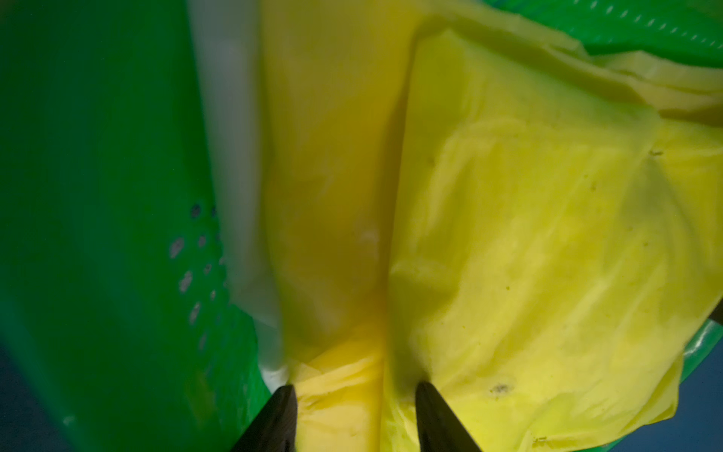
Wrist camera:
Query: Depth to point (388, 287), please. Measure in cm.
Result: Estimated at 9.6 cm.
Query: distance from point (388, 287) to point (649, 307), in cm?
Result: They're about 11.4 cm apart.
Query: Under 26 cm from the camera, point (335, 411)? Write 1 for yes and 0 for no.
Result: 1
